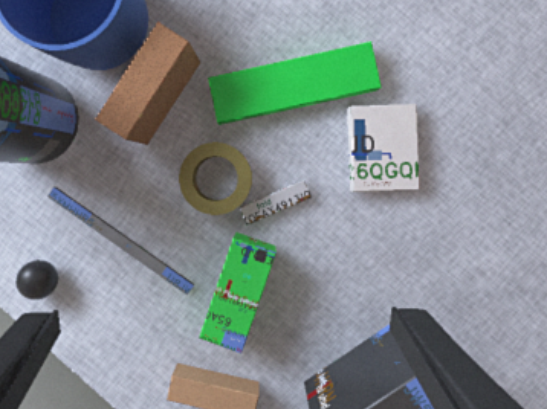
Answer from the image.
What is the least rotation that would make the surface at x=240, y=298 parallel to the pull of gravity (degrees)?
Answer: 90°
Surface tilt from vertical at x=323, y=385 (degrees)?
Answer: 0°
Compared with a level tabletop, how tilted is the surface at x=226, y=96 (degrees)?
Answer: 0°
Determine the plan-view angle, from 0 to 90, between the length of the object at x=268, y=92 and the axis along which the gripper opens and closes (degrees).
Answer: 12°
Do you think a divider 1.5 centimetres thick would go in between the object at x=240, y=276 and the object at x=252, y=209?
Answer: nope
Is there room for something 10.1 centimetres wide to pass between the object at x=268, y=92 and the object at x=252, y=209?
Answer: nope
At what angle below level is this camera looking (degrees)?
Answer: 86°
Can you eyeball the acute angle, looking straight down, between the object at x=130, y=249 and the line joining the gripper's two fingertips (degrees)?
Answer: 34°
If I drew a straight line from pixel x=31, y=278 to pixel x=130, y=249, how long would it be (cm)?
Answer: 6.9 centimetres
